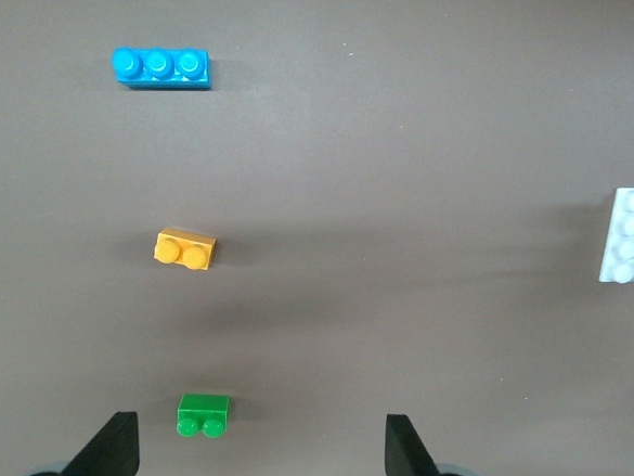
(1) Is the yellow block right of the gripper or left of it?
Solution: It's left for the yellow block.
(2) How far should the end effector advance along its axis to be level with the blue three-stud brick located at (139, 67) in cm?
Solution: 28.7 cm.
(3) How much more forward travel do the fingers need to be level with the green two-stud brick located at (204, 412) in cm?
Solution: Approx. 36.0 cm.
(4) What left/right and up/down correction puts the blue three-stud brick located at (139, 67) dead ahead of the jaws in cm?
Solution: The offset is 14.6 cm left and 24.1 cm up.
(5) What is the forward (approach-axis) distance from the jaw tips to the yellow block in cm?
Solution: Estimated 31.4 cm.
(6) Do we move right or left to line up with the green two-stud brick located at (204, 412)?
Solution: Confirmed: left.
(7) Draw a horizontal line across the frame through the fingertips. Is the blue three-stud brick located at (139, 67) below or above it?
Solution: The blue three-stud brick located at (139, 67) appears above the fingertips in the frame.
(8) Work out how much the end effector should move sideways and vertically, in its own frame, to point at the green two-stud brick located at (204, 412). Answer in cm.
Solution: The alignment correction needed for the green two-stud brick located at (204, 412) in the end effector's frame is 10.1 cm left and 15.9 cm down.
